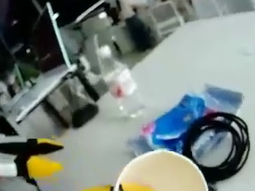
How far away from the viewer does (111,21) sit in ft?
12.863

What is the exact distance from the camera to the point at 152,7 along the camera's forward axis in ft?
8.297

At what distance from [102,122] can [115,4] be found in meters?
3.931

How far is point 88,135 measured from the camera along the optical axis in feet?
1.393

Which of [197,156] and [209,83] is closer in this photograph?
[197,156]

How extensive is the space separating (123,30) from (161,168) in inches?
158.72

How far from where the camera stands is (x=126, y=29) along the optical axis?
12.267 feet

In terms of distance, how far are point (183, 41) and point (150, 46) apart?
3054 mm

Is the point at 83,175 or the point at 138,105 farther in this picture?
the point at 138,105

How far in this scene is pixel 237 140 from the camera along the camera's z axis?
7.66 inches

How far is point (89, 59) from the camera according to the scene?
178.1 cm

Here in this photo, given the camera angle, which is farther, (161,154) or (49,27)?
(49,27)

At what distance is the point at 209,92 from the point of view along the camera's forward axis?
0.312m

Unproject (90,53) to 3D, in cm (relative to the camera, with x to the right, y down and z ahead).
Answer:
(-37.0, -44.1, 166.8)

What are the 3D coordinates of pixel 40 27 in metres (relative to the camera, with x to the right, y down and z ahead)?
(-0.331, -0.275, 0.561)

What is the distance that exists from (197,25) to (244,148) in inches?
34.60

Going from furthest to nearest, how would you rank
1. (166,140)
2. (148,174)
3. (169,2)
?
(169,2)
(166,140)
(148,174)

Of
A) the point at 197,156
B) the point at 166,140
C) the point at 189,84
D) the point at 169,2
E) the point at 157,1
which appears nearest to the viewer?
the point at 197,156

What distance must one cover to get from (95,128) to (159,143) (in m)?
0.236

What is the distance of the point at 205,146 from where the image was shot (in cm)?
22.4

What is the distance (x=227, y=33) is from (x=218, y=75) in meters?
0.339

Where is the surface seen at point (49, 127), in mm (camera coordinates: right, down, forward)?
(-794, 325, 1585)

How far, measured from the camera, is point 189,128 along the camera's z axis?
250 mm
